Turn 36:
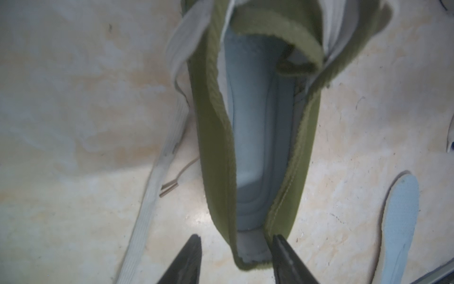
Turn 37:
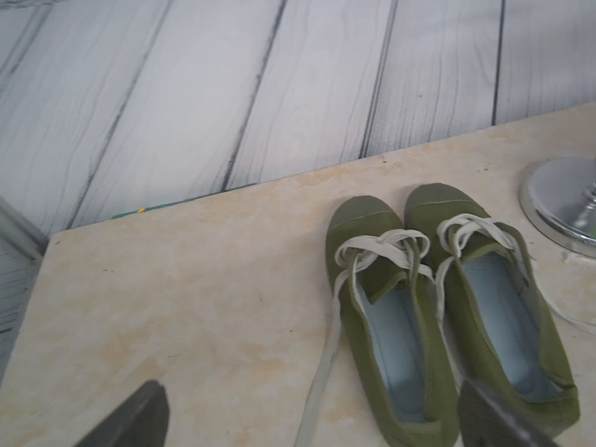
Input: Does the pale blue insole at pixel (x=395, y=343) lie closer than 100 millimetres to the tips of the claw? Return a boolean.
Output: false
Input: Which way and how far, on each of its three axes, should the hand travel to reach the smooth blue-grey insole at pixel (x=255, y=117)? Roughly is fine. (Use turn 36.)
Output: 21 millimetres to the right, 48 millimetres up, 68 millimetres forward
